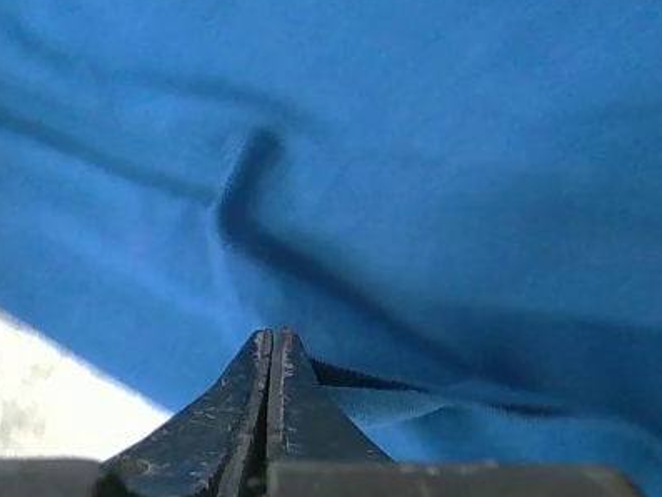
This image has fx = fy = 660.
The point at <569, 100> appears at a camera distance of 16.9 centimeters.
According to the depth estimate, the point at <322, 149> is 21.2 centimeters from the camera.
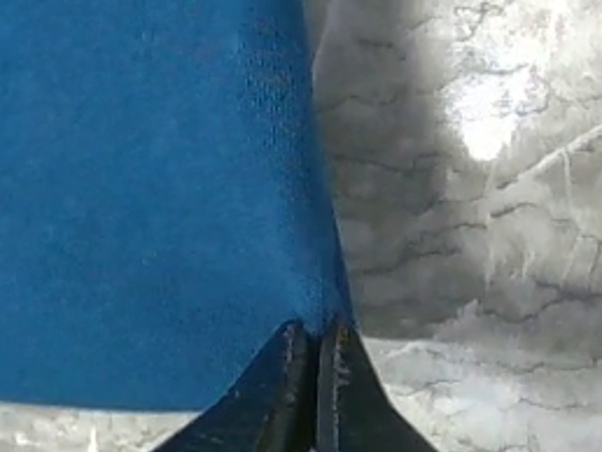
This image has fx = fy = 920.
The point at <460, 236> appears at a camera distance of 15.4 centimeters.
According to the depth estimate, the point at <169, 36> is 16.7 centimeters from the camera.
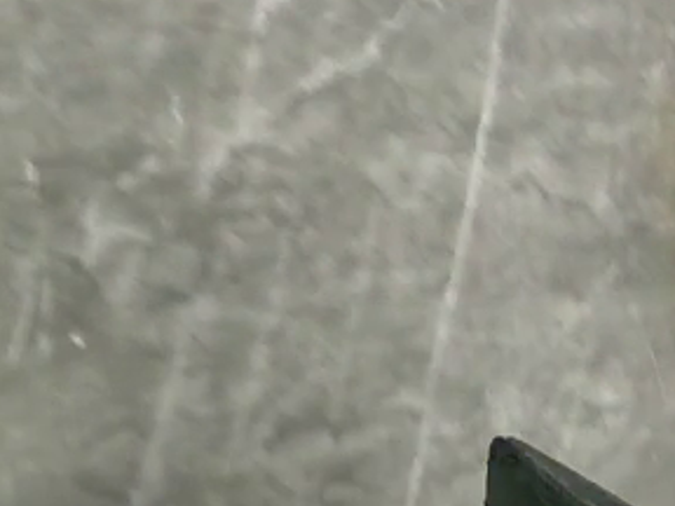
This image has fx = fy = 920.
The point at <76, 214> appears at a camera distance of 29.9 centimeters.
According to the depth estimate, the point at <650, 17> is 46.0 centimeters from the camera.
